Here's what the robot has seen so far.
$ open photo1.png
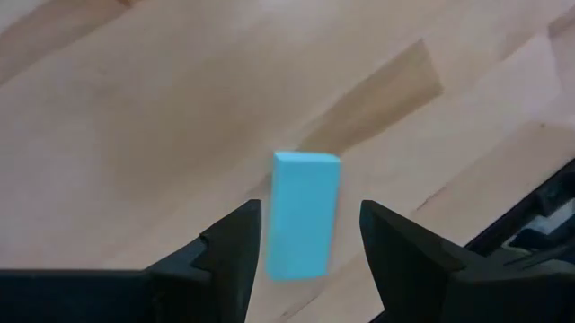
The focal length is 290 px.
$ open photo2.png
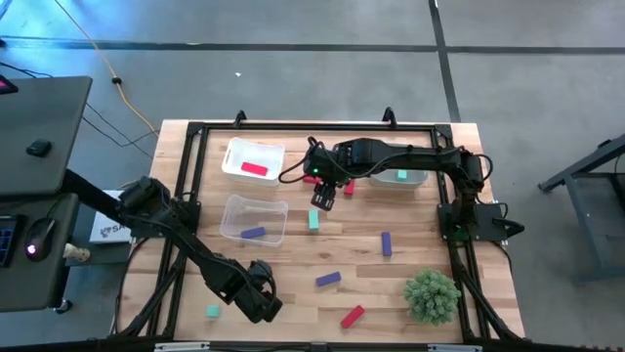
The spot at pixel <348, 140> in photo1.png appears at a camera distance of 15 cm.
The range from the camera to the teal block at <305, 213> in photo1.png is 14 cm.
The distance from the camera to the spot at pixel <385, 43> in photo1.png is 14 cm.
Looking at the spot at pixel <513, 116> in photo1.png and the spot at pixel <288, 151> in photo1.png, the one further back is the spot at pixel <513, 116> in photo1.png.
